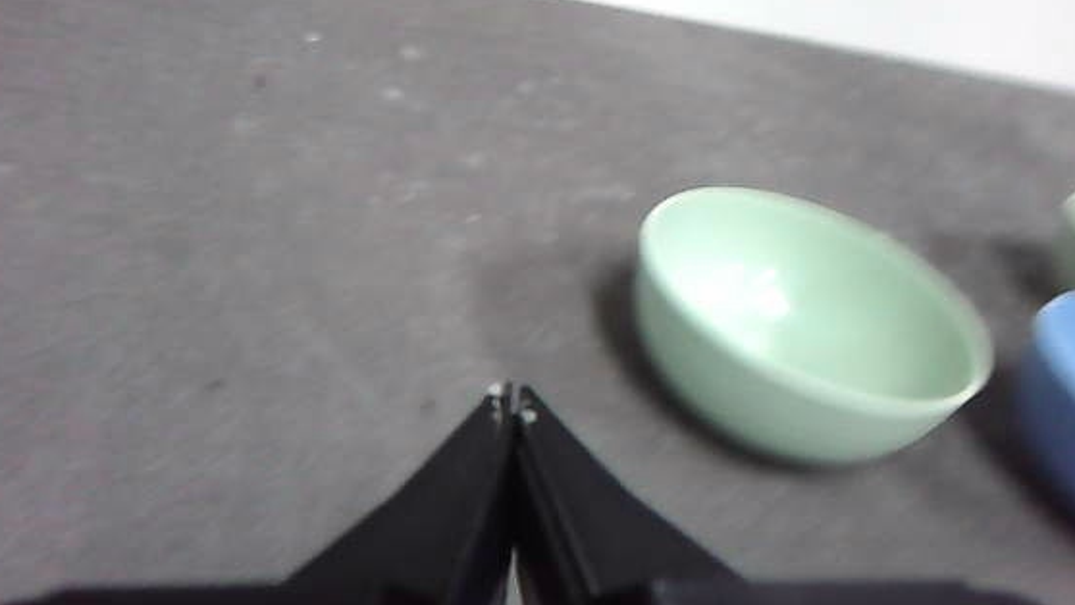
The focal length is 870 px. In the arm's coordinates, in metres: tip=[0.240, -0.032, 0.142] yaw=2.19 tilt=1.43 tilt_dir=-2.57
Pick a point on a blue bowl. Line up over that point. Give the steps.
Blue bowl: pixel (1070, 403)
Going straight down, the gripper lands: below the picture
Gap right in the picture ≈ 0.241 m
Gap up in the picture ≈ 0.171 m
Picture right, in the arm's axes = (cos(yaw), sin(yaw)) = (cos(2.19), sin(2.19)) = (-0.580, 0.814)
Picture up, in the arm's axes = (-sin(yaw), cos(yaw)) = (-0.814, -0.580)
Move = gap right × picture right + gap up × picture up = 0.241 × (-0.580, 0.814) + 0.171 × (-0.814, -0.580) = (-0.279, 0.097) m
Target = tip + move = (0.240, -0.032) + (-0.279, 0.097) = (-0.039, 0.065) m
Distance to move = √((-0.279)² + 0.097²) = 0.295 m
Lined up already (within 0.02 m)? 0.295 ≥ 0.02, so no
